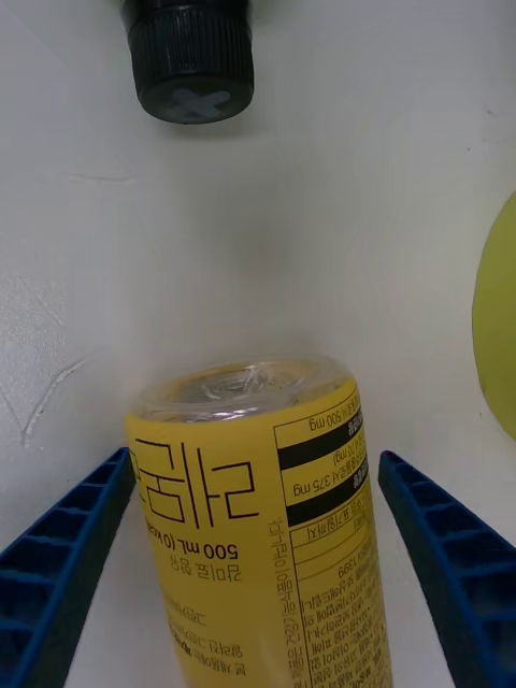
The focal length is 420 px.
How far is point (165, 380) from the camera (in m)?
0.143
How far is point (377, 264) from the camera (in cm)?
17.0
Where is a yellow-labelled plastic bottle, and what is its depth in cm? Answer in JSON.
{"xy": [258, 512], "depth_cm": 9.0}
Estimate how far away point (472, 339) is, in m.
0.193
